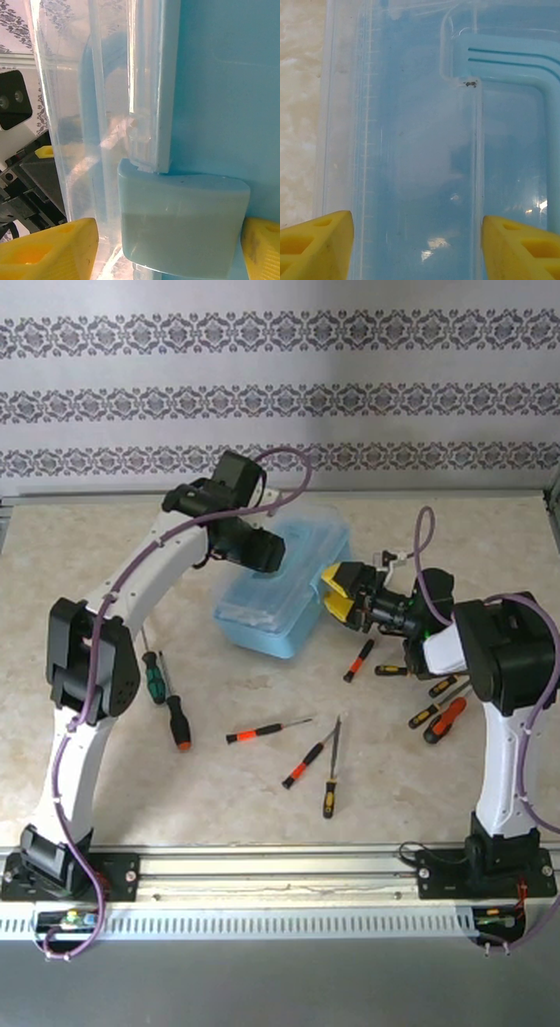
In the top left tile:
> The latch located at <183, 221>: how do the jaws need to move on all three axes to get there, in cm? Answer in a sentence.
To bring the fingertips to the latch located at <183, 221>, the gripper must move 0.5 cm right, 1.2 cm up and 0.8 cm back.
